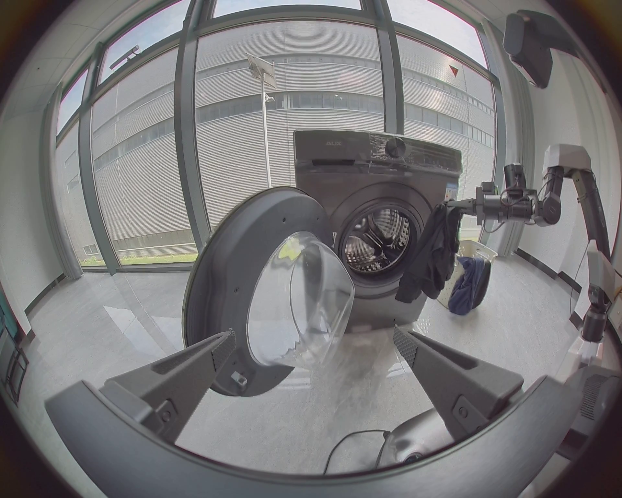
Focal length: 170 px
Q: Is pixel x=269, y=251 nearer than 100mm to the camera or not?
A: No
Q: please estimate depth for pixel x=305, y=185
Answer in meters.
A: Approx. 0.465m
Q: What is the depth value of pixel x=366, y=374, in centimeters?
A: Approx. 57.0cm
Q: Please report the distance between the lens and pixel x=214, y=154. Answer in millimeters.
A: Approx. 1042mm
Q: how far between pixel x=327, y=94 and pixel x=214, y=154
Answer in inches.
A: Approx. 36.3in
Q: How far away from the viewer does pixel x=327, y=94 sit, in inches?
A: Approx. 36.0in
